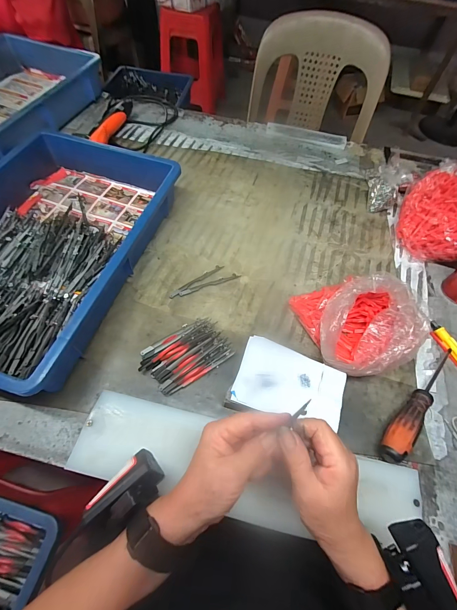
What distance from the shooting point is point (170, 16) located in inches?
58.91

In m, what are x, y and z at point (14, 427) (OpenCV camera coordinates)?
(-0.262, 0.150, 0.346)

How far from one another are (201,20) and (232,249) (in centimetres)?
166.7

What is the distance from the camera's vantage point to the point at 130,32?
1.686m

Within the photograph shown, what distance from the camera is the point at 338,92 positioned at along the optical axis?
75.09 inches

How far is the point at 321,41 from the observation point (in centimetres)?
79.5

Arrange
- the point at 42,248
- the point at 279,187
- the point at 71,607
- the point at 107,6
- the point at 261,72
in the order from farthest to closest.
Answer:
the point at 107,6 > the point at 261,72 > the point at 279,187 > the point at 42,248 > the point at 71,607

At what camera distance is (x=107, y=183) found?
0.569 meters

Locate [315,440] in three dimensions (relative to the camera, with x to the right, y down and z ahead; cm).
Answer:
(7.8, 12.0, 25.1)

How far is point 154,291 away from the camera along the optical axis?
459 mm

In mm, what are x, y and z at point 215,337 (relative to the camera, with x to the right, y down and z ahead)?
(-19, 46, 406)

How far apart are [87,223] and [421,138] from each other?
2.322 meters

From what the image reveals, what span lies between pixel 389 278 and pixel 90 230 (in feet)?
1.572

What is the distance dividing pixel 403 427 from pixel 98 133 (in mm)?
744

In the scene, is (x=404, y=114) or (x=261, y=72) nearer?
(x=261, y=72)

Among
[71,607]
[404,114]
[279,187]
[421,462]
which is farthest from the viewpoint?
[404,114]

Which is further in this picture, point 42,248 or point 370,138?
point 370,138

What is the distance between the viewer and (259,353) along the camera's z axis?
0.373 meters

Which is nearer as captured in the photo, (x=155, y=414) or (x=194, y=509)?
(x=194, y=509)

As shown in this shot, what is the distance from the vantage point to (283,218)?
1.836ft

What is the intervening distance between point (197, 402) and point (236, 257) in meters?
0.259

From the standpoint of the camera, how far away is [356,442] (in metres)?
0.362

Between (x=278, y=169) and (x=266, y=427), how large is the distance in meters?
0.564
